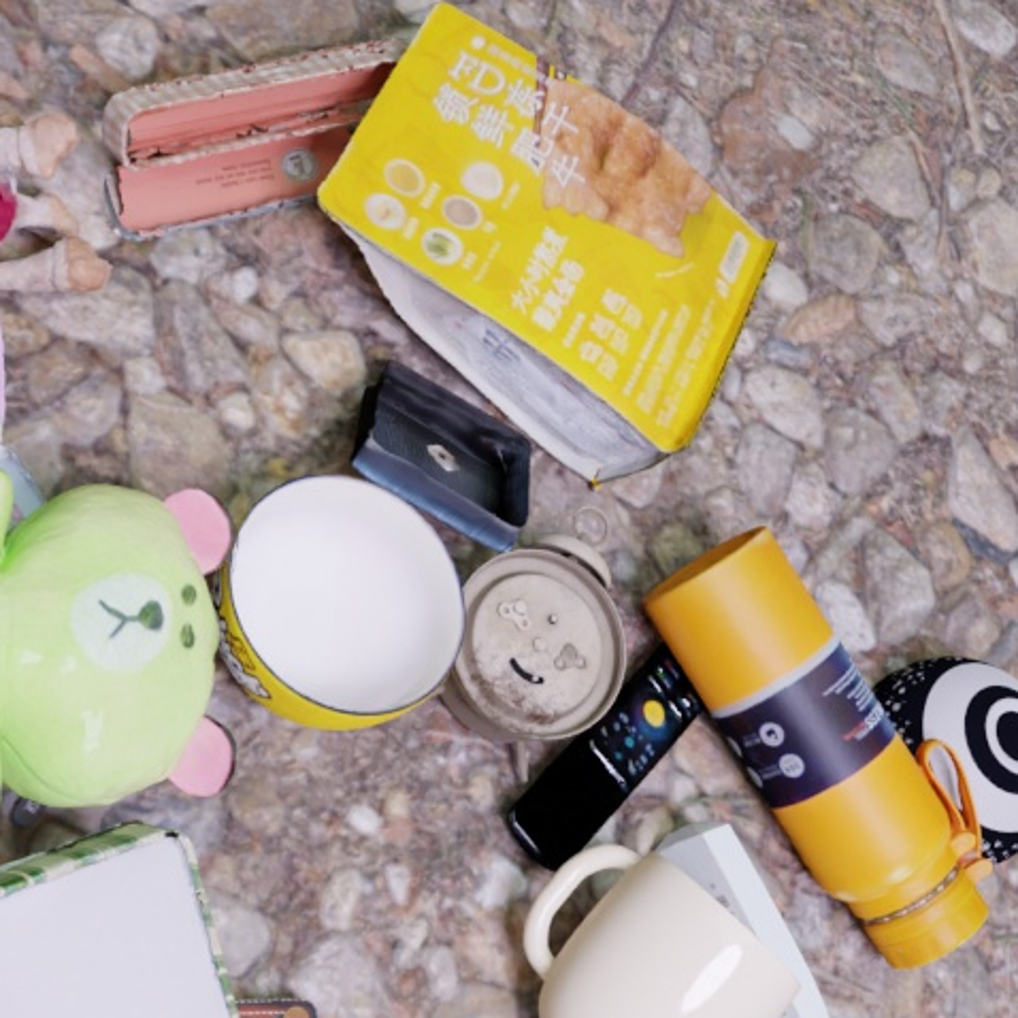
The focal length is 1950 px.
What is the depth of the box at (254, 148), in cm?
98.7
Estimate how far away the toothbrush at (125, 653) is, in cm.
87.5
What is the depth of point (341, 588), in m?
0.867
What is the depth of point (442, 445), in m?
0.946
